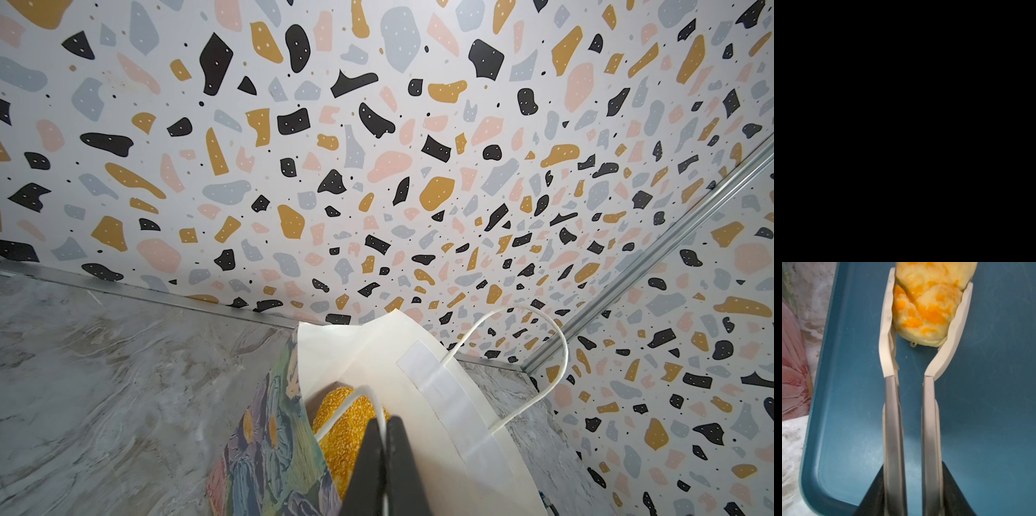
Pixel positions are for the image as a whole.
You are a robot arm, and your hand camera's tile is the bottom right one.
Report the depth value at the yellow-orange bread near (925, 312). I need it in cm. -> Approximately 9.9 cm.
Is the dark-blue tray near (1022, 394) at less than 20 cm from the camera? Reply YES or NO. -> YES
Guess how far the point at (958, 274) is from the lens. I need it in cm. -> 10.0 cm, roughly.
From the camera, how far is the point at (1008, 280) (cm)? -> 13.5 cm, roughly.
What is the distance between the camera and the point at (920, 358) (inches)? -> Roughly 5.6 in.
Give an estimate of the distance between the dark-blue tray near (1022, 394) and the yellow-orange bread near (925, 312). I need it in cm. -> That's roughly 12.0 cm.
